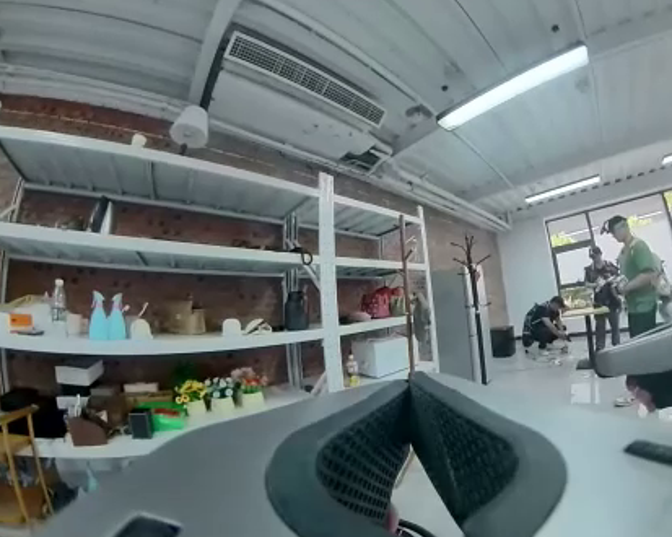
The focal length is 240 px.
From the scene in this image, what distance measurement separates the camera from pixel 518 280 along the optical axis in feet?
14.48

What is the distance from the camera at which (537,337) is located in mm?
3183

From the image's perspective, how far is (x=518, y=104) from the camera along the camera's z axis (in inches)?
67.02

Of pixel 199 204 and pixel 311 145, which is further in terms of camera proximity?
pixel 311 145

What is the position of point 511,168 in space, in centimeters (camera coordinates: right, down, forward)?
(254.5, -153.9, 287.5)

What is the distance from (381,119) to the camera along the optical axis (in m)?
1.84

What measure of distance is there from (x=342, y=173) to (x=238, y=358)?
1987mm

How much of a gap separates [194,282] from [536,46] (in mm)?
3061

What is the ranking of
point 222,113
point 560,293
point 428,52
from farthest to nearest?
point 560,293, point 222,113, point 428,52

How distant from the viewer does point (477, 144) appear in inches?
95.95

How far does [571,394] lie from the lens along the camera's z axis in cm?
156.6

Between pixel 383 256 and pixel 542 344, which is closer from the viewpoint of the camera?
pixel 383 256

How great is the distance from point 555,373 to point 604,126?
10.802ft

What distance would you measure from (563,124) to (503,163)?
3.425 ft

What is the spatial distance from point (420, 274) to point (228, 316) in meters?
2.19

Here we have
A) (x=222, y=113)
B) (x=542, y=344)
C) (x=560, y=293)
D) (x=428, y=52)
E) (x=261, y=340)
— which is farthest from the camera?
(x=560, y=293)

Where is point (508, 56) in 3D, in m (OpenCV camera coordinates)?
(1.222, -1.709, 1.223)

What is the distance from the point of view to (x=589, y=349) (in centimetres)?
200.3

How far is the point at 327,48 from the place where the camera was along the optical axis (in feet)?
4.79

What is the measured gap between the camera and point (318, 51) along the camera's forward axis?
4.886 ft

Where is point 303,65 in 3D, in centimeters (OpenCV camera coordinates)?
(-29.6, -133.5, 140.9)

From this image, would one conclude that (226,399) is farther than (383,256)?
No

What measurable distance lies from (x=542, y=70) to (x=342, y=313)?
2.48 metres
